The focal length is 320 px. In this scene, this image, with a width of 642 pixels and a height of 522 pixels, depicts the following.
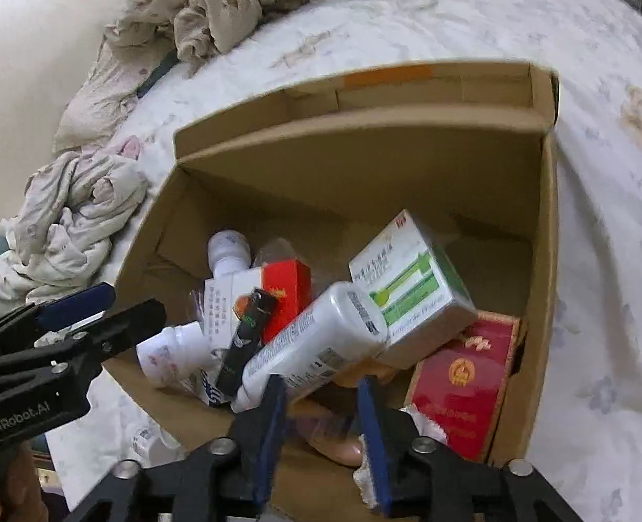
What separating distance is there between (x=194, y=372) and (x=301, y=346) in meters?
0.096

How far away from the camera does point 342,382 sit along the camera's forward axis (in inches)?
7.03

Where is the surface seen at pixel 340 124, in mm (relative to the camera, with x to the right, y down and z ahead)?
(11, -78, 171)

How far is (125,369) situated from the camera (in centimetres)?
20.2

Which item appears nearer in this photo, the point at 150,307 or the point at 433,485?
the point at 433,485

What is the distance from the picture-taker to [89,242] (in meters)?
0.436

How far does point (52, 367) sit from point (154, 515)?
0.068 m

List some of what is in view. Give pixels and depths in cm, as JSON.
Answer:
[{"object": "long white bottle", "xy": [314, 344], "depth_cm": 15.0}, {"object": "green-and-white medicine box", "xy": [416, 286], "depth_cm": 16.0}, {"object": "red booklet", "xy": [466, 386], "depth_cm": 15.2}]

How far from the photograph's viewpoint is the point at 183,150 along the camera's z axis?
10.51 inches

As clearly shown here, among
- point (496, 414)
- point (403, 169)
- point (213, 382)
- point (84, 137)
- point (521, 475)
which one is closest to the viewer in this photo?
point (521, 475)

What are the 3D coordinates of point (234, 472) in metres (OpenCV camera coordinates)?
(-0.022, 0.051, 0.065)

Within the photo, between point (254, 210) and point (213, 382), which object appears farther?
point (254, 210)

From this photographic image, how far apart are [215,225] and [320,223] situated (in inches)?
4.16

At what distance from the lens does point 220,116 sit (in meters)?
0.296

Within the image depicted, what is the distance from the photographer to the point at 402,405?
0.176 metres

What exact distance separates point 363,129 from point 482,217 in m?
0.093

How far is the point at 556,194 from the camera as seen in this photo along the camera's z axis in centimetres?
10.0

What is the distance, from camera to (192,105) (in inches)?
25.31
